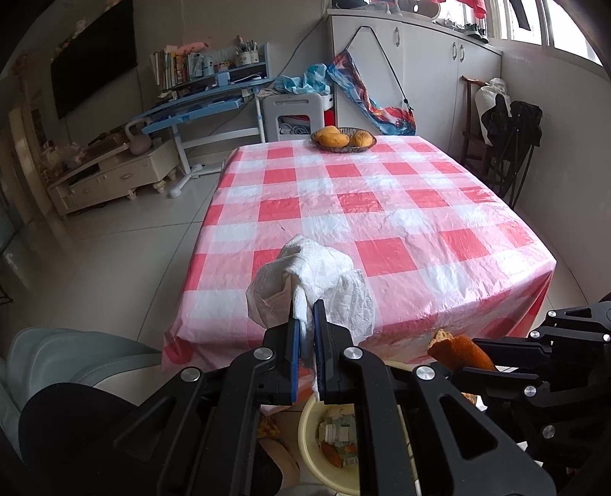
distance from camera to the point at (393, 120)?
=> Around 113.8 centimeters
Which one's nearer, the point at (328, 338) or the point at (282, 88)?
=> The point at (328, 338)
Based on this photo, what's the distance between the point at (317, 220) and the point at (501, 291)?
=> Around 23.9 centimeters
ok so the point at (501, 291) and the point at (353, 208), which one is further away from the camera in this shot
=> The point at (353, 208)
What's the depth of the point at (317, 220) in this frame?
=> Around 29.3 centimeters
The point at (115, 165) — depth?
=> Around 119.3 centimeters
